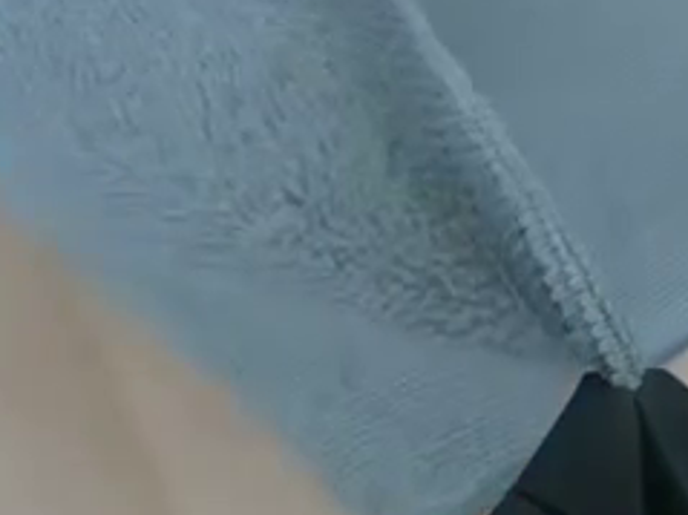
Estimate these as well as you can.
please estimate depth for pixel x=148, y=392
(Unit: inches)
8.9 in.
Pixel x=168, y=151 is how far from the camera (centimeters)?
21.7 cm.
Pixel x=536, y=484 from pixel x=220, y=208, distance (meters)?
0.154 m.
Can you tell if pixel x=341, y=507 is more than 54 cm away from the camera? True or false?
False.
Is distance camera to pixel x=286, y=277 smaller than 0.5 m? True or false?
True.
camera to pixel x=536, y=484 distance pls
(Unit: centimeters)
7.4 cm.
